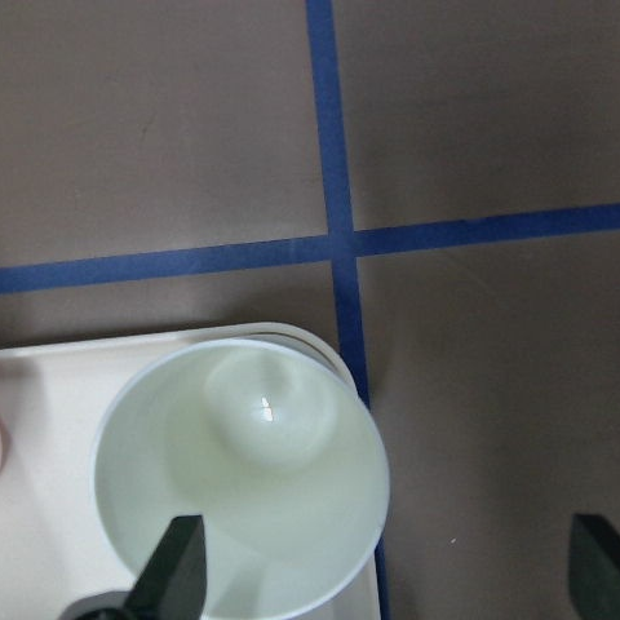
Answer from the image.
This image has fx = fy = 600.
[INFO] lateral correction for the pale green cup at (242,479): Left
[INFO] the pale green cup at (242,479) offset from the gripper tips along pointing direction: 0.071 m
